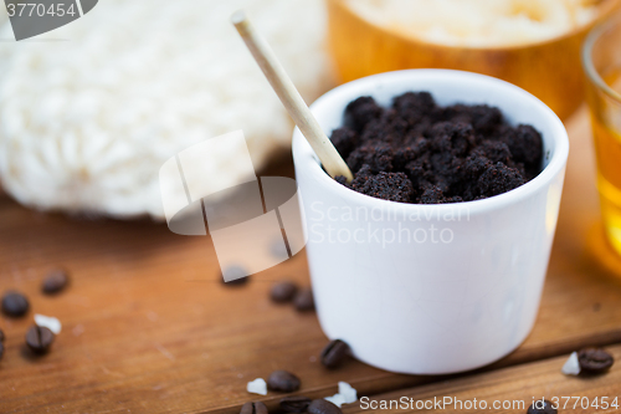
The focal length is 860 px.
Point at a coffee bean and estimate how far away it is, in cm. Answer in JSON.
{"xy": [594, 361], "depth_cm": 24.7}
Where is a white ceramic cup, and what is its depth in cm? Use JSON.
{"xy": [430, 249], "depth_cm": 22.2}
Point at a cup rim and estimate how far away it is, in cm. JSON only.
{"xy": [473, 207], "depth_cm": 21.5}
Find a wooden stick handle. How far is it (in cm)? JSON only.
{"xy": [291, 97], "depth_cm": 22.5}
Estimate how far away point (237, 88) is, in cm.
32.0
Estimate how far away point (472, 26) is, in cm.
28.9
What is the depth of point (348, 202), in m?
0.223
